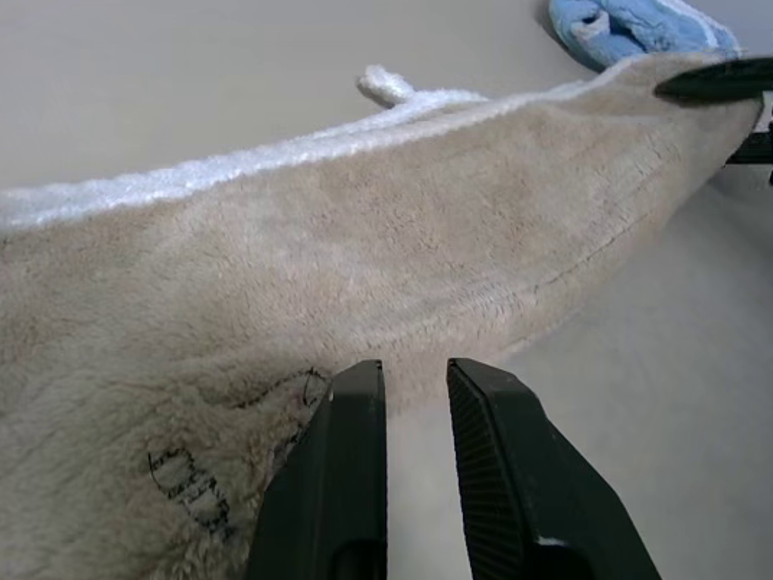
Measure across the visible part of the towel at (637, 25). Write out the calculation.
True size ≈ 12.1 cm
Edges: (554, 25), (724, 25)
Size in the image = 724 - 554 = 170 px
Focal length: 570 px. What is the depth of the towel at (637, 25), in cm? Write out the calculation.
Depth = focal length × true size / size in the image = 570 × 12.1 / 170 = 40.6 cm
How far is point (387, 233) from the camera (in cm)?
15.4
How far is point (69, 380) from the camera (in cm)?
9.8
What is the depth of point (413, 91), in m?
0.24
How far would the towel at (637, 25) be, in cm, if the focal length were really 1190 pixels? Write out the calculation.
Depth = focal length × true size / size in the image = 1190 × 12.1 / 170 = 84.7 cm
